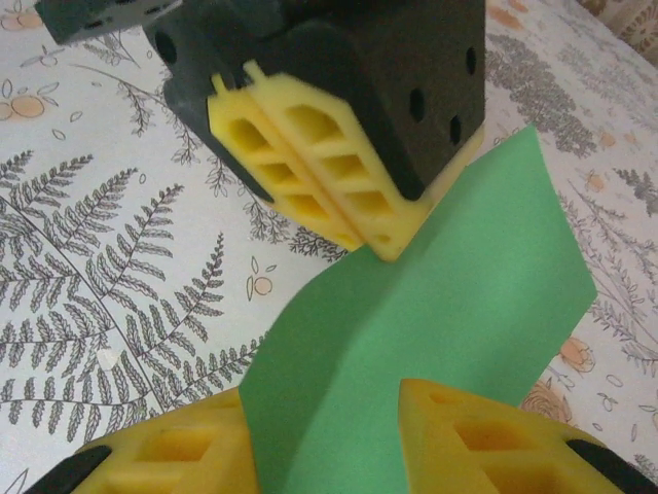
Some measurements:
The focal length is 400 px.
The z-distance from the camera to point (x=248, y=424) is 7 cm.
The distance from the camera to point (x=242, y=65) is 7 cm.
The distance from point (x=356, y=118) to point (x=248, y=424) is 6 cm.
